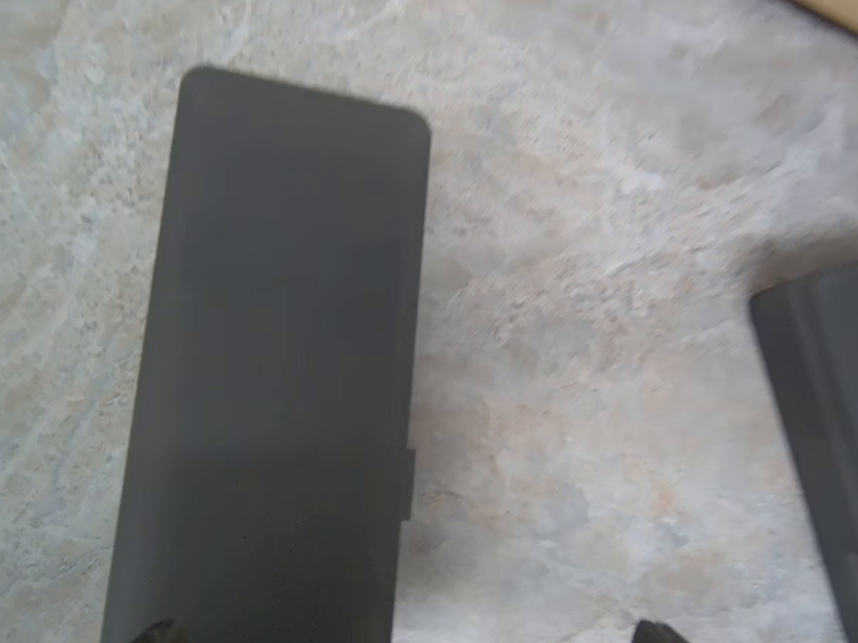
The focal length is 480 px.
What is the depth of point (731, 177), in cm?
18.2
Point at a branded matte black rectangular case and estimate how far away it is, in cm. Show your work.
Pixel: (268, 477)
Opposite edges: (133, 413), (406, 445)
Size in the image = √((406 - 133)² + (445 - 413)²) = 275 px
True size ≈ 6.8 cm
Distance from the camera = focal length × true size / size in the image = 480 × 6.8 / 275 = 11.9 cm
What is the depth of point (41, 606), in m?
0.126
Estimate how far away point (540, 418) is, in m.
0.158
